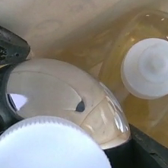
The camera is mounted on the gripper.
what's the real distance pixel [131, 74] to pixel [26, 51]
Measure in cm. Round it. 5 cm
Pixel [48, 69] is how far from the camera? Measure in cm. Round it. 12 cm
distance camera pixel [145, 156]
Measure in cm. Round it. 10 cm
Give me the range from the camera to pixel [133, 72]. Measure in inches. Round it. 6 in
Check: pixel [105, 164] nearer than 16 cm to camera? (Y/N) Y
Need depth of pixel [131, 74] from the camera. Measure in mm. 153 mm
